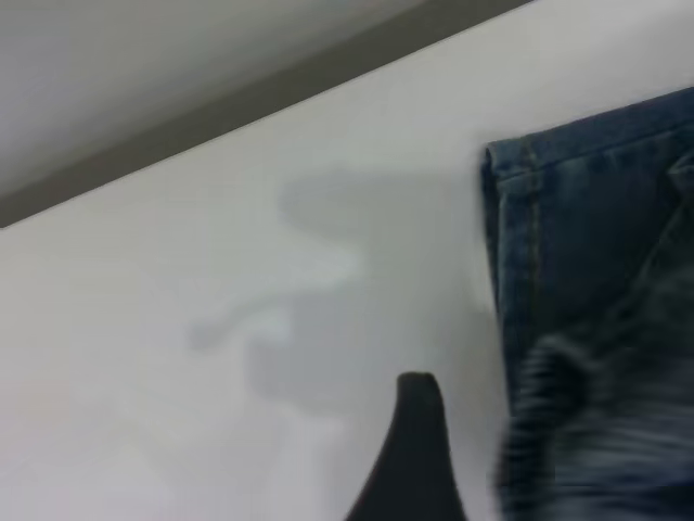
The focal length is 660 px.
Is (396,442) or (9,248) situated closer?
(396,442)

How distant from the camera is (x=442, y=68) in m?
0.326

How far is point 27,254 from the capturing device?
356 mm

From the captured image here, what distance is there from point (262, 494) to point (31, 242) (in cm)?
18.0

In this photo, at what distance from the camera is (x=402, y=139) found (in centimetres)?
32.6

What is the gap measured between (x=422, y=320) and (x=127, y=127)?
23.9 centimetres

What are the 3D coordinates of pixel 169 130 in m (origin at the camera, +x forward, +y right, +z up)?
(0.429, -0.119, 0.089)

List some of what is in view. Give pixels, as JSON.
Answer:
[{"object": "pants", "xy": [592, 282]}]

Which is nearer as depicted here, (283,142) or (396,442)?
(396,442)

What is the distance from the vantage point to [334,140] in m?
0.331

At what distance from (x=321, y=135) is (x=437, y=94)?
0.060 meters

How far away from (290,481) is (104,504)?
0.326ft

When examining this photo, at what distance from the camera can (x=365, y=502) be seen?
8.5 cm

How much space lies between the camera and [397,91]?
1.080ft

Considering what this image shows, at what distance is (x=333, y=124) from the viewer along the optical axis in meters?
0.332

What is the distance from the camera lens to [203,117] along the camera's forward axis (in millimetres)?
428

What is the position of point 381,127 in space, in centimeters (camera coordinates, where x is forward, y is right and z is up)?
(32.8, 1.3, 7.0)
